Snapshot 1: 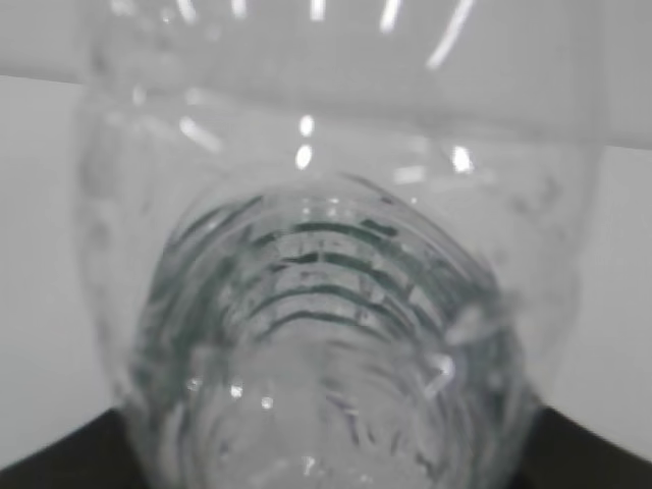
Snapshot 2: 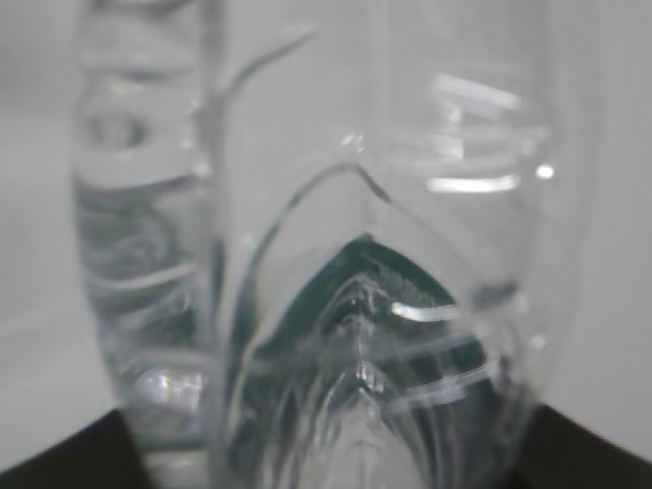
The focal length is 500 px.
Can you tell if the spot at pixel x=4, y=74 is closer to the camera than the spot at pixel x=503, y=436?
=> No
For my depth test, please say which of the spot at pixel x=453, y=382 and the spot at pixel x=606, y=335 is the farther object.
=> spot at pixel x=606, y=335
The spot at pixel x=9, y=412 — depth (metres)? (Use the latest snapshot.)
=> 0.211
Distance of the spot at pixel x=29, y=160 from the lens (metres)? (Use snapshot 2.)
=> 0.203
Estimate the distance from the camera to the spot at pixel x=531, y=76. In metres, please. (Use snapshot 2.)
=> 0.339
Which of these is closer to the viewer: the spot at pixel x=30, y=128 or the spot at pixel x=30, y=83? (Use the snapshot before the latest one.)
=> spot at pixel x=30, y=128
